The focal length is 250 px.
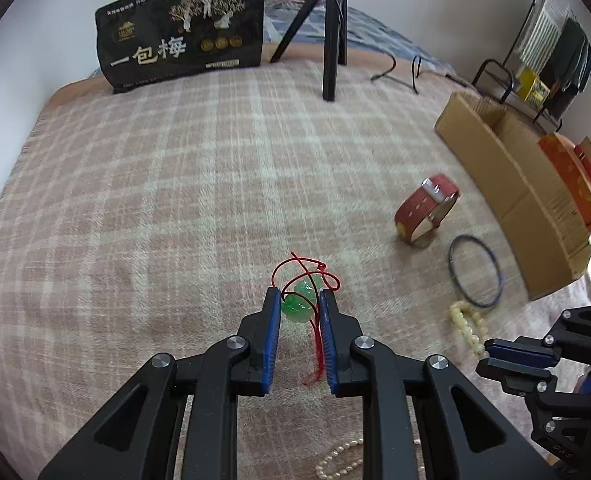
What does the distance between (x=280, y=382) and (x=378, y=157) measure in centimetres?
20.6

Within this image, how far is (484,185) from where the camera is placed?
0.692ft

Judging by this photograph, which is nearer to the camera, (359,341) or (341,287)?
(359,341)

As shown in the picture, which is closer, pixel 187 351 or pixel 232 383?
pixel 232 383

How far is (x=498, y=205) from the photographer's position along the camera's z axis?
0.644 ft

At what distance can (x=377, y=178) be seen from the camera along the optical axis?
0.668ft

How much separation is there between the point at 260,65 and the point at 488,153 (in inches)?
12.56

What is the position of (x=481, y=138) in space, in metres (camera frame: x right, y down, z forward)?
(0.200, -0.108, 0.192)

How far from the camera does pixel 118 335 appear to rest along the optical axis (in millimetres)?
119

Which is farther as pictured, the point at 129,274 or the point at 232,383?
the point at 129,274

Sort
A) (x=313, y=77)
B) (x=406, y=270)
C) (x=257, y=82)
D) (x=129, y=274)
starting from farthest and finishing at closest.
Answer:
(x=313, y=77)
(x=257, y=82)
(x=406, y=270)
(x=129, y=274)

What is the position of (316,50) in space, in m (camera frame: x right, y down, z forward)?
(0.037, -0.339, 0.343)

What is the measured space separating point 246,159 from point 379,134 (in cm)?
14.5

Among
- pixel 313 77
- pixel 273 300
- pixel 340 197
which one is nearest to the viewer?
pixel 273 300

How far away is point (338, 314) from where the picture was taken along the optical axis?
3.92 inches

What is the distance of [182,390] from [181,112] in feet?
0.848

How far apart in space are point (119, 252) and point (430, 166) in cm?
29.4

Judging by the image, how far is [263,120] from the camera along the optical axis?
22.4 centimetres

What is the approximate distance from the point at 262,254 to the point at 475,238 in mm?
193

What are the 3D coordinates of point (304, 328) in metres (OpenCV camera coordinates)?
(0.005, 0.053, 0.141)

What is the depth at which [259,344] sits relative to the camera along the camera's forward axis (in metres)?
0.082

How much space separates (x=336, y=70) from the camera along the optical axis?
249 mm

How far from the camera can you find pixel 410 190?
0.668ft
